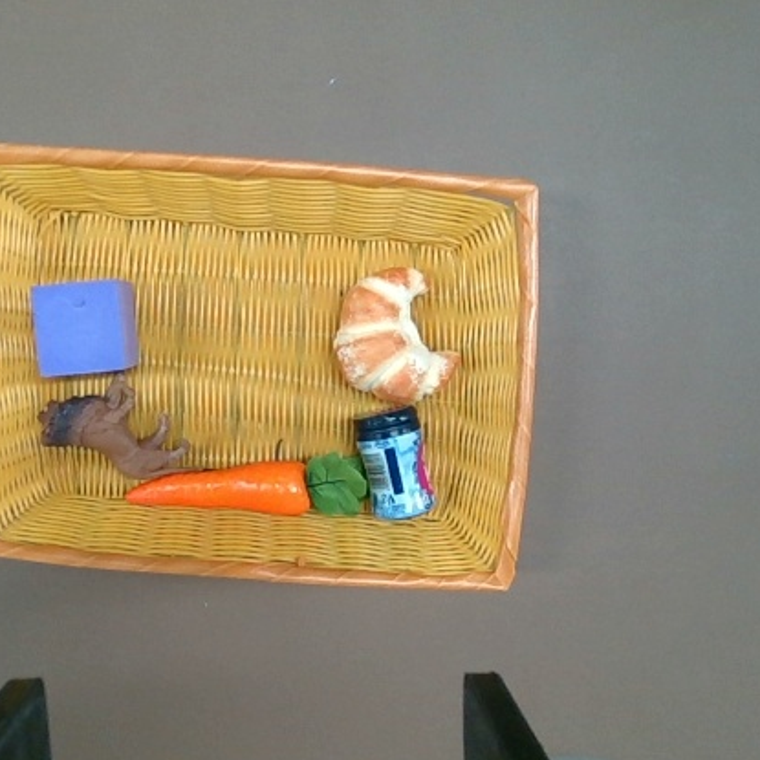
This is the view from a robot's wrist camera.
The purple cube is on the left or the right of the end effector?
left
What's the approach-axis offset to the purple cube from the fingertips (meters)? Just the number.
0.331
